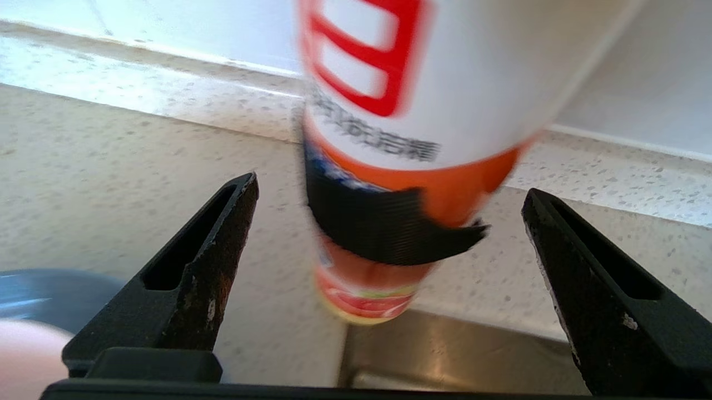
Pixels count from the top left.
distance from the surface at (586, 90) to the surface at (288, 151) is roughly 7.0 in
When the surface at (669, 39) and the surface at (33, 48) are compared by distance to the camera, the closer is the surface at (669, 39).
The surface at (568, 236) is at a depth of 3.6 in.
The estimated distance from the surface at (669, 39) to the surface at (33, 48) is 13.9 in.
